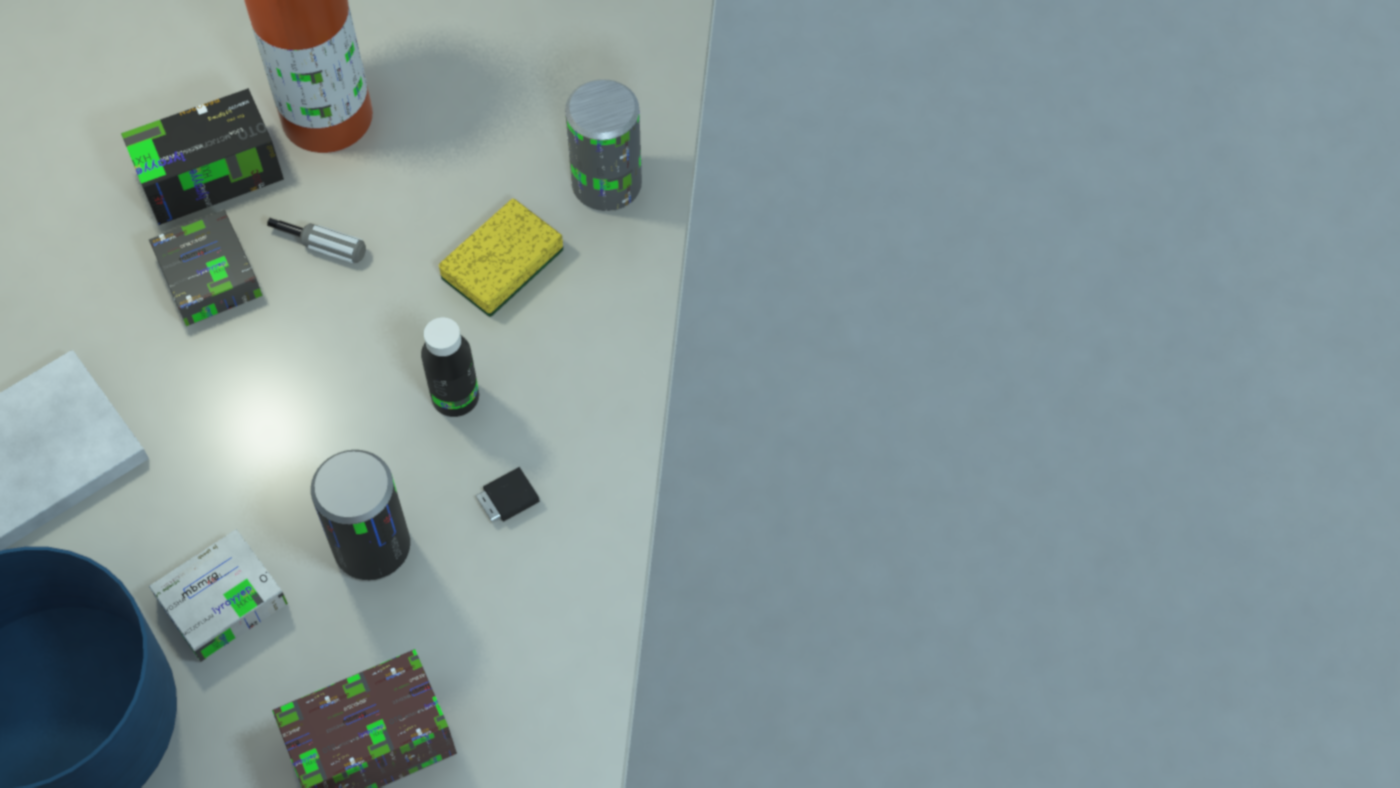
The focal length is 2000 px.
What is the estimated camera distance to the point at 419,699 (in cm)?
156.5

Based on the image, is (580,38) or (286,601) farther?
(580,38)

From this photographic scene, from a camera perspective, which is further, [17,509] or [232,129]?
[232,129]

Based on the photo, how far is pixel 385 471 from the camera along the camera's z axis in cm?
159.7

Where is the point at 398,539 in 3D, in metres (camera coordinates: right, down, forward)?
(-0.249, 0.120, 1.650)

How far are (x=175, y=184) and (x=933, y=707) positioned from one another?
48.61 inches

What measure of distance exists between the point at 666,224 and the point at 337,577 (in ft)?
1.478

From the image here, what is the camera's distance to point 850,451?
2.743m

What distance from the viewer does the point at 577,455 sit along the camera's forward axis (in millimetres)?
1742

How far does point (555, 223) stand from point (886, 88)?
1.291 m

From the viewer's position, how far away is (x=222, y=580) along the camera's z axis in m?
1.652

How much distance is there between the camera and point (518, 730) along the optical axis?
162.2cm

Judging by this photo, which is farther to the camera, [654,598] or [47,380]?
[654,598]

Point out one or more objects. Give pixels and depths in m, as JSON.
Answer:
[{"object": "box", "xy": [366, 728], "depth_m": 1.553}]

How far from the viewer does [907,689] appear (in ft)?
8.461

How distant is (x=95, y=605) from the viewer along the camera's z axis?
1.657 m

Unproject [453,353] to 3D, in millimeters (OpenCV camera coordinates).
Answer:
(-208, -34, 1680)

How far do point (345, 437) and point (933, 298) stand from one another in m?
1.298
